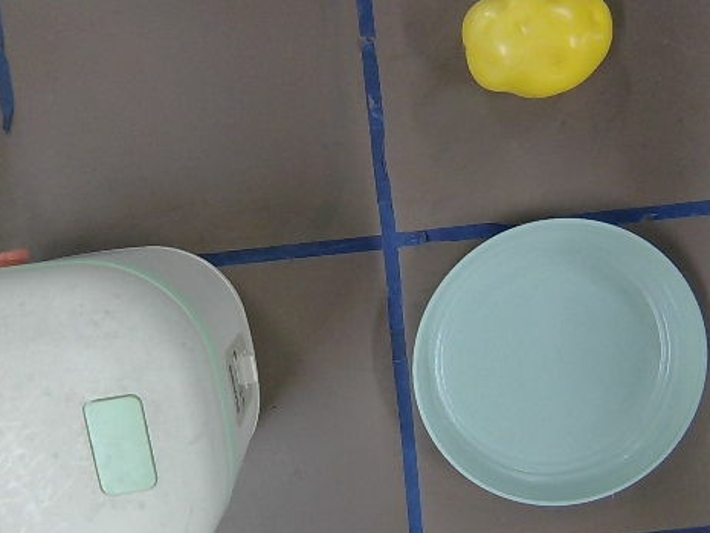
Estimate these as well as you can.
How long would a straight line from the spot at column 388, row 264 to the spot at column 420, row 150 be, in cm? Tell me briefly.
Straight line: 8.1 cm.
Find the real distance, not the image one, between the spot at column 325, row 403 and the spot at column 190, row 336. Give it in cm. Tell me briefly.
Looks like 19.4 cm.
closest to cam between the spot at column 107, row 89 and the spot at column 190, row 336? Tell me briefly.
The spot at column 190, row 336 is in front.
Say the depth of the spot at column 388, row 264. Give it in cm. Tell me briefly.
Close to 49.4 cm.
